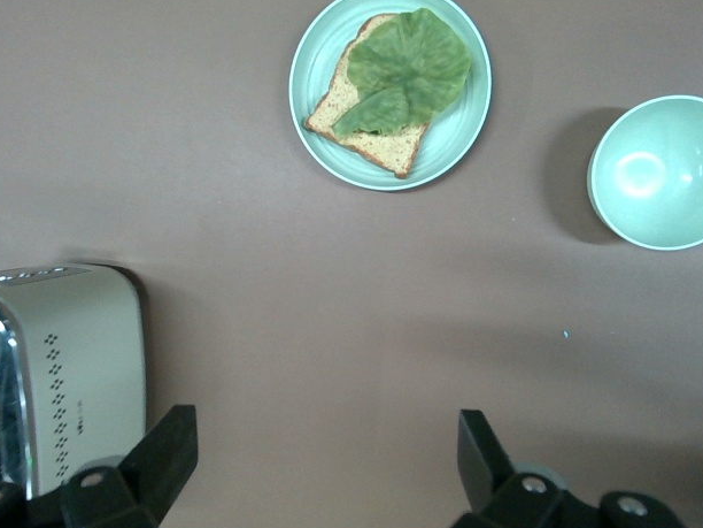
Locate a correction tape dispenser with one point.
not visible
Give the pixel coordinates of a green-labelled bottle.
not found
